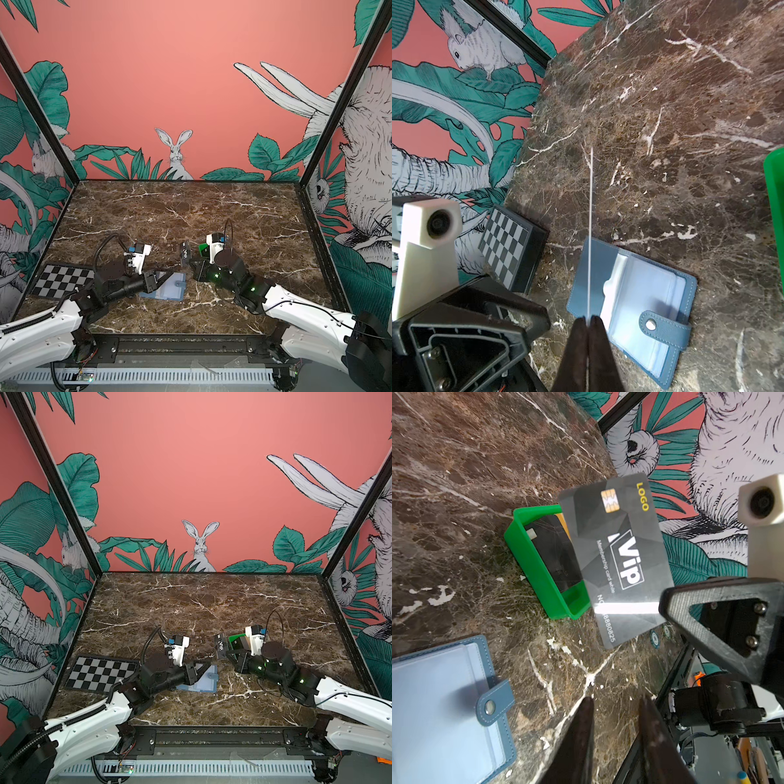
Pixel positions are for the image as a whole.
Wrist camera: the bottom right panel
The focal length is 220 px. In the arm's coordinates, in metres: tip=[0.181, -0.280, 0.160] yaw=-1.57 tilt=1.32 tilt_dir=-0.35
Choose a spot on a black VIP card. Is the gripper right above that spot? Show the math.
Black VIP card: pixel (619, 555)
Going straight down, the gripper lands at: (453, 736)
Gap right in the image ~ -0.010 m (measured in the arm's xy plane; from this camera angle, the point appears right of the landing spot)
Gap up in the image ~ 0.072 m
Image right, in the arm's axes = (cos(yaw), sin(yaw)) = (cos(-1.57), sin(-1.57)) = (0.001, -1.000)
Image up, in the arm's axes = (-sin(yaw), cos(yaw)) = (1.000, 0.001)
Move = gap right * image right + gap up * image up = -0.010 * (0.001, -1.000) + 0.072 * (1.000, 0.001) = (0.072, 0.010) m
Goal = tip + move = (0.181, -0.280) + (0.072, 0.010) = (0.253, -0.270) m
Distance to move = sqrt(0.072**2 + 0.010**2) = 0.073 m
Lined up (within 0.02 m)? 0.073 >= 0.02, so no
